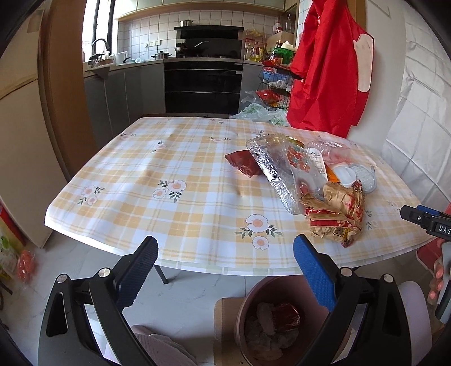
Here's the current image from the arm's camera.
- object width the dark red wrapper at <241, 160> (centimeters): 4.0
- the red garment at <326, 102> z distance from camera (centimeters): 56.1
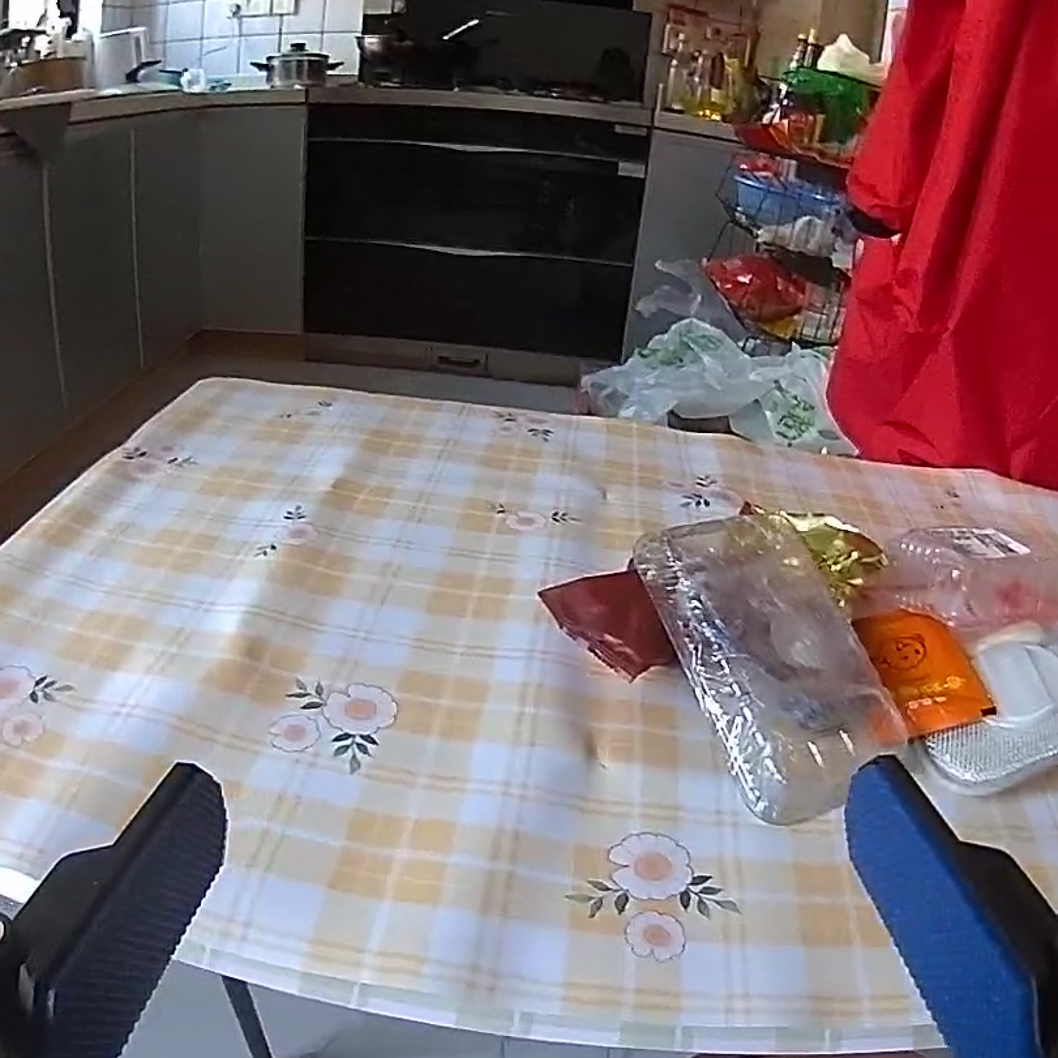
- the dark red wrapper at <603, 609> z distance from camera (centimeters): 43.5
